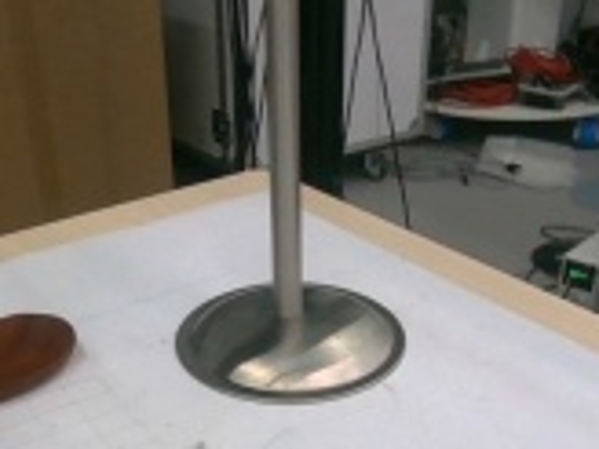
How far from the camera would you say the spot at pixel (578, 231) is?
About 7.7 feet from the camera.
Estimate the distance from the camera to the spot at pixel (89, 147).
Roughly 7.0 feet.
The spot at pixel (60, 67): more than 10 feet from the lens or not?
No.
